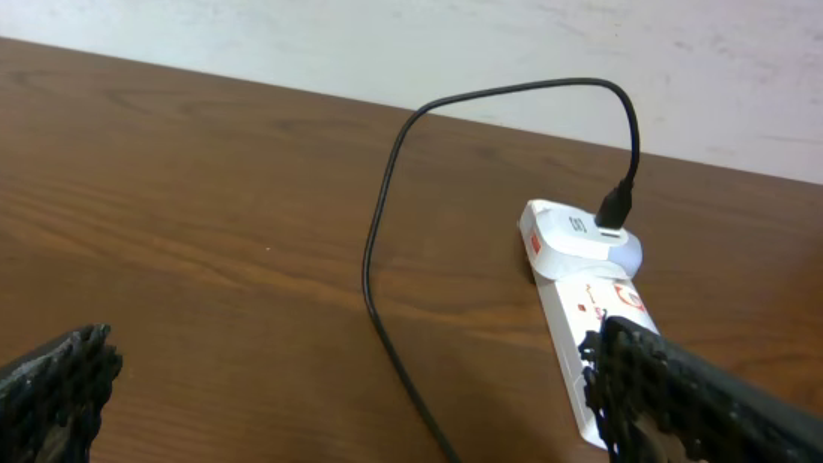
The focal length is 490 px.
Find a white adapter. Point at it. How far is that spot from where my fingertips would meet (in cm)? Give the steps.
Where the fingertips would meet: pixel (339, 369), depth ≈ 9.5 cm
White adapter: pixel (586, 256), depth ≈ 31.8 cm
Ahead = object depth - fingertip depth = 31.8 - 9.5 = 22.3 cm
Right of the fingertips ≈ 16.2 cm
Down from the fingertips ≈ 0.8 cm
Straight-line distance = √(ahead² + right² + down²) = √(22.3² + 16.2² + 0.8²) = 27.6 cm
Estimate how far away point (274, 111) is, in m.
0.549
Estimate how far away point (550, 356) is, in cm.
29.8
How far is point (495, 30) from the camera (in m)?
0.556
